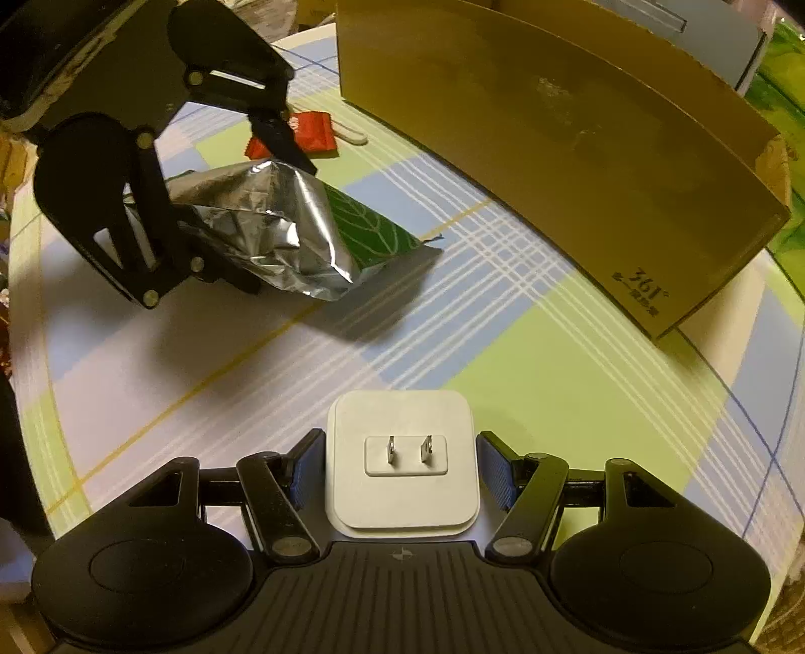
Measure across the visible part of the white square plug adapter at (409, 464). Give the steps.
True size ≈ 5.2 cm
Endpoints: (325, 464), (476, 464)
Size in pixels = 476 − 325 = 151 px
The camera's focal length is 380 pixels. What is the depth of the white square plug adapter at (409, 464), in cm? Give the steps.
Distance from the camera = focal length × true size / size in pixels = 380 × 5.2 / 151 = 13.1 cm
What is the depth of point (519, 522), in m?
0.065
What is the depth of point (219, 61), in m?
0.123
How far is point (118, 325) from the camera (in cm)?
18.4
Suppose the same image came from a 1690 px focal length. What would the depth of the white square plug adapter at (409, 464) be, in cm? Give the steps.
Distance from the camera = focal length × true size / size in pixels = 1690 × 5.2 / 151 = 58.2 cm
